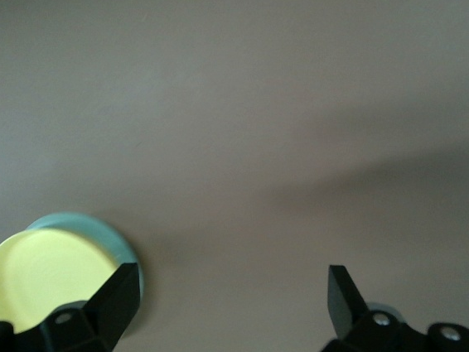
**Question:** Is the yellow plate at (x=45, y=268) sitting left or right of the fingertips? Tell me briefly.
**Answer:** Left, I think.

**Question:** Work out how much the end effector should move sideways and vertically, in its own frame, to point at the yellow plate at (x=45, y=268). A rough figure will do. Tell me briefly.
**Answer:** You'd move 11 inches to the left and 5 inches down.

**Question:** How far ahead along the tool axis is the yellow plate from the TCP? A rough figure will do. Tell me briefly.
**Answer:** Around 10 inches to go.

